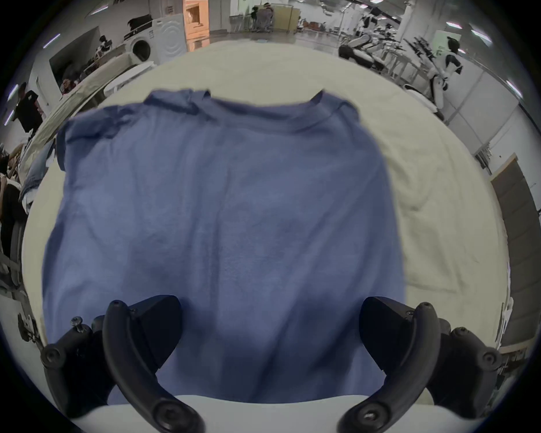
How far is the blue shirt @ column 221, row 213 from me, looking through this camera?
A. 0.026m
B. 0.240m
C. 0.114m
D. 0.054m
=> C.
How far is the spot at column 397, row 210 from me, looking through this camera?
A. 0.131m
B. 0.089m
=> A.
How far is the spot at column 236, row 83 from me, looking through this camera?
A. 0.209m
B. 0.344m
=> A.
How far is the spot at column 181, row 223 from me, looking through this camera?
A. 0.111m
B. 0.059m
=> A.
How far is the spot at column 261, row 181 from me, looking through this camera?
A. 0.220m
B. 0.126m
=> B.
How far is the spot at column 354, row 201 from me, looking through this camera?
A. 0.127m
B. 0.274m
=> A.
